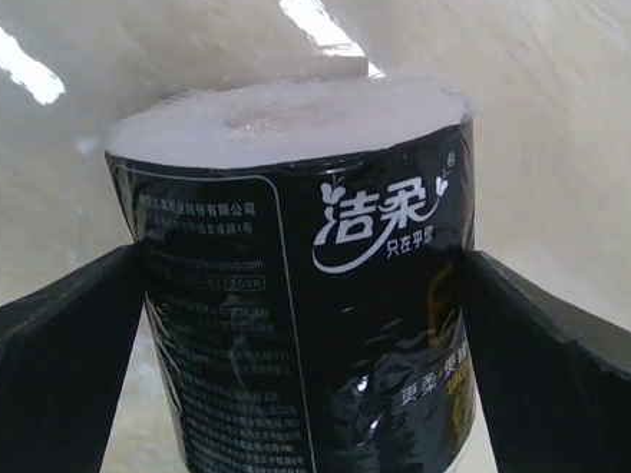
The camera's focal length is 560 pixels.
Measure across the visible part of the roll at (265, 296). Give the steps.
Real size ≈ 7.4 cm
Edges: (148, 301), (458, 289)
Apparent size = sqrt((458 - 148)^2 + (301 - 289)^2) = 310 px
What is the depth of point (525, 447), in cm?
10.1
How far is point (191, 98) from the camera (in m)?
0.196
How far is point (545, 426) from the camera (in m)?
0.092
